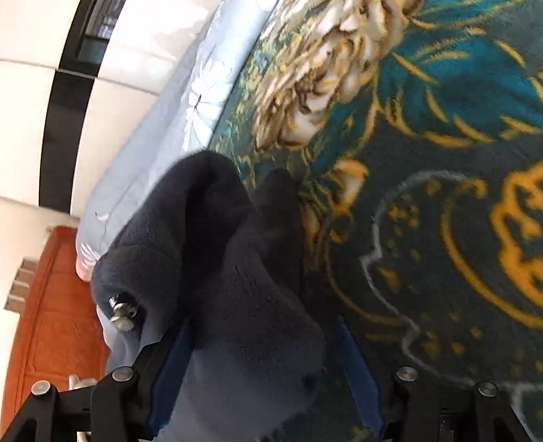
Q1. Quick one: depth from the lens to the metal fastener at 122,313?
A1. 100 millimeters

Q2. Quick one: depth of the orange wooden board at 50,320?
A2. 1109 millimeters

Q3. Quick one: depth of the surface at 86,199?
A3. 1797 millimeters

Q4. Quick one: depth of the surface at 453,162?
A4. 96 millimeters

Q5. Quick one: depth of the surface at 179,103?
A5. 1012 millimeters

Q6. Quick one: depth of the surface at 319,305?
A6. 147 millimeters

